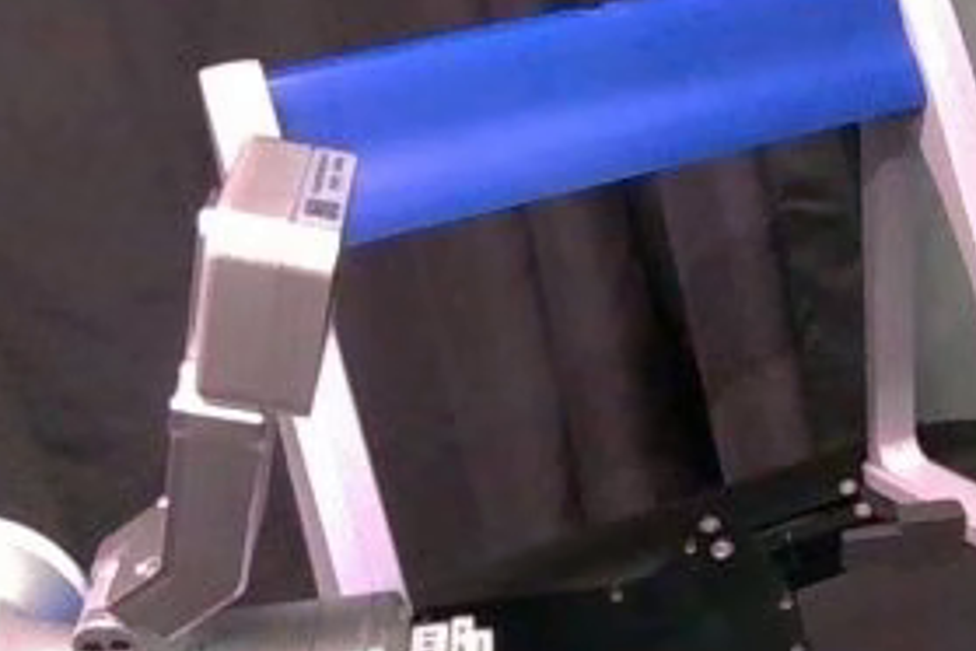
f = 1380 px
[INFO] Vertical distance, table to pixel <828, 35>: 24.1 cm
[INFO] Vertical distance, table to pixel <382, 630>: 14.2 cm
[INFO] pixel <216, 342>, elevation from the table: 23.1 cm
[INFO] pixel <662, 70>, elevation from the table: 24.3 cm
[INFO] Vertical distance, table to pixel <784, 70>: 23.2 cm
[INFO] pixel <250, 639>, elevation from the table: 14.8 cm
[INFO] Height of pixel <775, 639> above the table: 11.9 cm
